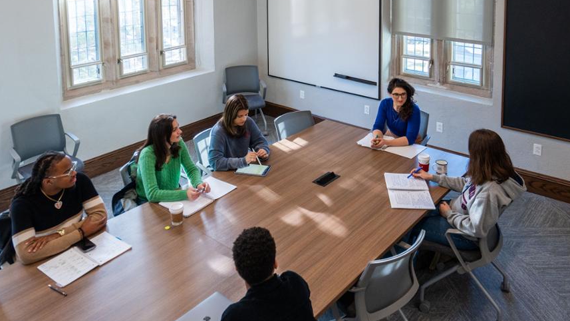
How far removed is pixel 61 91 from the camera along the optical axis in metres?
6.04

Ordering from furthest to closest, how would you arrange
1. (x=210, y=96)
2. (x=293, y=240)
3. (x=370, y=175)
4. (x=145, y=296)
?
1. (x=210, y=96)
2. (x=370, y=175)
3. (x=293, y=240)
4. (x=145, y=296)

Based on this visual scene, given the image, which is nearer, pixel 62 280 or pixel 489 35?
pixel 62 280

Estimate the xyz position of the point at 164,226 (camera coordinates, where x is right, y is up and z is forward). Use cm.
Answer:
(-75, -41, 360)

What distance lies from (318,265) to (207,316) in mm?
741

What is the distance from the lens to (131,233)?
3522 millimetres

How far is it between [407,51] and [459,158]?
7.88ft

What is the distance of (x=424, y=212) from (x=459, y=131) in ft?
9.10

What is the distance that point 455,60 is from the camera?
642cm

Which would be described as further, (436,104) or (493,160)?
(436,104)

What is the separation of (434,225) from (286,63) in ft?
14.5

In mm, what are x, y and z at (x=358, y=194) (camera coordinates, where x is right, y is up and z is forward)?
(515, -237, 4114)

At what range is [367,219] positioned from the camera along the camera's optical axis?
3.76 meters

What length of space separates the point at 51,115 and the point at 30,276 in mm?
2959

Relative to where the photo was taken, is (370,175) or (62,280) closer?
(62,280)

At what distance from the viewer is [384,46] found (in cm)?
676

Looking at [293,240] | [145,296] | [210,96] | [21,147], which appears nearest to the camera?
[145,296]

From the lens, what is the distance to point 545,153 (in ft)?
19.1

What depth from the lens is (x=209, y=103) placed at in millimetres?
7694

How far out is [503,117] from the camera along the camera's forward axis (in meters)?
5.99

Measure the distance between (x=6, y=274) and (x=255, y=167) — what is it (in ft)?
6.27

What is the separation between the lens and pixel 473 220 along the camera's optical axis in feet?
12.2

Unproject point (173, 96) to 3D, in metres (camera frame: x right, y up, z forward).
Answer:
(-1.36, 0.79, 7.16)
